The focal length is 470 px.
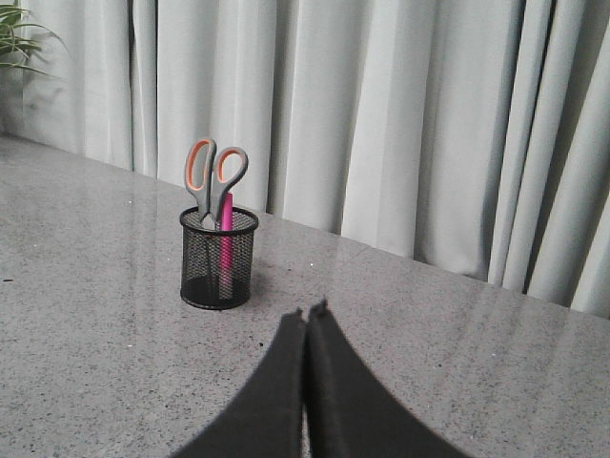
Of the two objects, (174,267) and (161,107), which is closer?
(174,267)

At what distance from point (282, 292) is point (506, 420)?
27.9cm

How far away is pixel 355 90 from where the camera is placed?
761mm

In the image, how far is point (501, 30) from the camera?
1.993 feet

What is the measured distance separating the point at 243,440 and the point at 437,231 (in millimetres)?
705

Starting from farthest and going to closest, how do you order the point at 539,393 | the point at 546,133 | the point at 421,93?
the point at 421,93, the point at 546,133, the point at 539,393

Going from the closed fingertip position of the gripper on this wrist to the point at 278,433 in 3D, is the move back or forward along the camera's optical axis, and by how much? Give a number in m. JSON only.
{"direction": "back", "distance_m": 0.052}

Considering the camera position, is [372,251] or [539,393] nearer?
[539,393]

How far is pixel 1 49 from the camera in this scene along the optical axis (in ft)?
3.50

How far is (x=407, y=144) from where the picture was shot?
2.303ft

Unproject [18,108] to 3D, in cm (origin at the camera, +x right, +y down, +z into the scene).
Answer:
(-70.3, -26.8, 114.1)

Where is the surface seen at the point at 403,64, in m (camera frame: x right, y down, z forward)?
(0.136, -0.221, 0.671)

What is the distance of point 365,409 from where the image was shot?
7.1cm

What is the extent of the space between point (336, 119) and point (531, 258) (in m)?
0.36

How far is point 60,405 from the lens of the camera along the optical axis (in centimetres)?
36.8

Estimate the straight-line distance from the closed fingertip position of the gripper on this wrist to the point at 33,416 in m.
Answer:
0.34

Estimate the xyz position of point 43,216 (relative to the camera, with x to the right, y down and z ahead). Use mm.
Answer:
(-404, -5, 717)

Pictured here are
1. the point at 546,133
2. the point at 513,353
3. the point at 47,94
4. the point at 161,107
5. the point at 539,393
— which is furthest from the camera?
the point at 47,94

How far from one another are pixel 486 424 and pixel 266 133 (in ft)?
1.93

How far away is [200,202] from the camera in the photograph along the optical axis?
54.2 cm

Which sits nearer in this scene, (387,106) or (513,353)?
(513,353)

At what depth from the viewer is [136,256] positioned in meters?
0.63

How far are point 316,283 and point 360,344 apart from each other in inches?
5.34

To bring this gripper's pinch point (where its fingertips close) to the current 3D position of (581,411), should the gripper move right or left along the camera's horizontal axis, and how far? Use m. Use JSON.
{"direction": "right", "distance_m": 0.252}

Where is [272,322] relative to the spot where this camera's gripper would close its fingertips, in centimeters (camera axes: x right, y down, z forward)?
(-4.1, 8.1, 39.7)

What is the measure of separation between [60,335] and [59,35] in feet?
2.65

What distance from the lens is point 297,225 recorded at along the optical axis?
811mm
